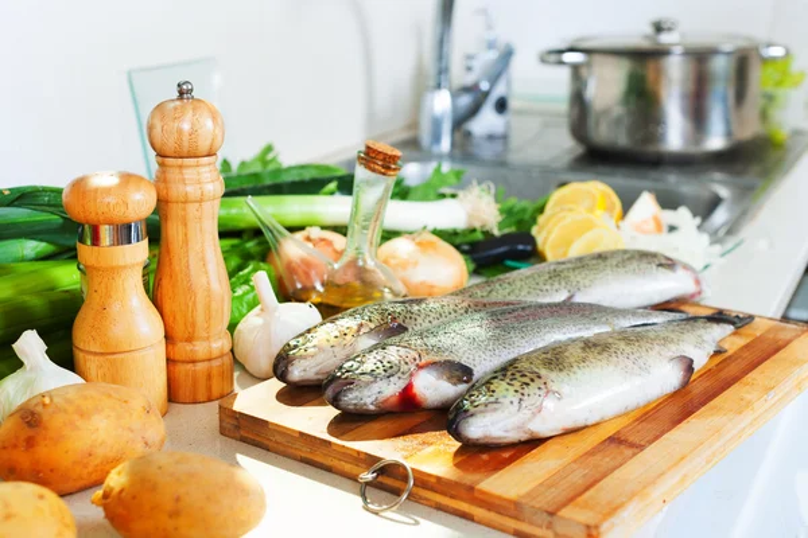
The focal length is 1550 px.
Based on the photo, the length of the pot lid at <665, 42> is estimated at 22 cm.
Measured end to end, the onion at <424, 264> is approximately 8 cm.
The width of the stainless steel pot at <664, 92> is 22 cm.
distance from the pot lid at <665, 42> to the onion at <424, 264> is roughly 64 cm
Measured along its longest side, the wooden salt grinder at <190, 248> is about 23 cm.
